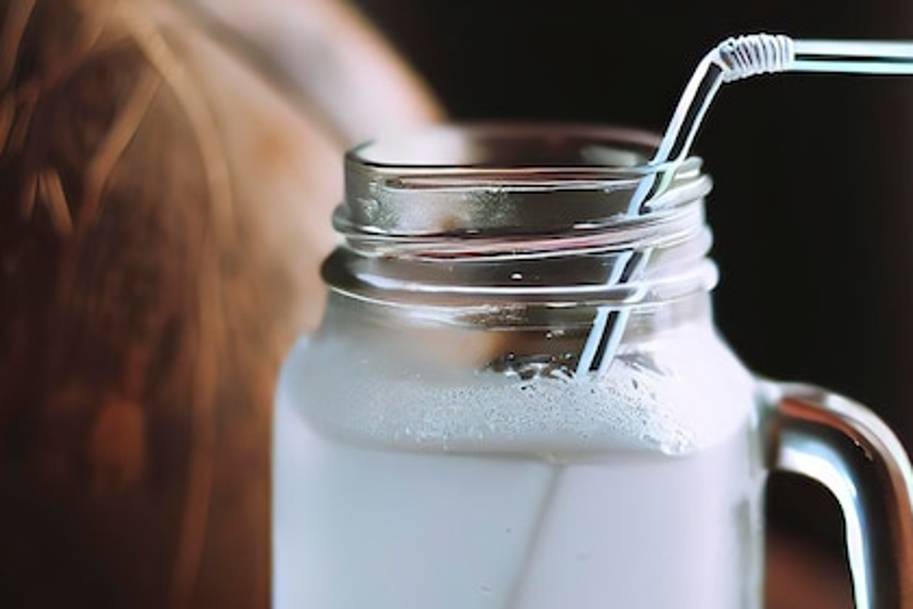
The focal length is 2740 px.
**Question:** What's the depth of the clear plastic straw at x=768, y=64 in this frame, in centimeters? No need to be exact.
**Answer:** That's 42 centimeters.

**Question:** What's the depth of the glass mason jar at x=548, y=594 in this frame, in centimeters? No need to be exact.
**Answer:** That's 41 centimeters.

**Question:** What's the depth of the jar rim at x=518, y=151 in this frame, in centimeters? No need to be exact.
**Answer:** That's 47 centimeters.

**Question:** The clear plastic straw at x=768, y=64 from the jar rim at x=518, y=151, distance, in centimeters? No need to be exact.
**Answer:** Roughly 6 centimeters in a straight line.

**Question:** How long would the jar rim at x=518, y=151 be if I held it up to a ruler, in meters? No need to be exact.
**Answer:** Approximately 0.06 meters.

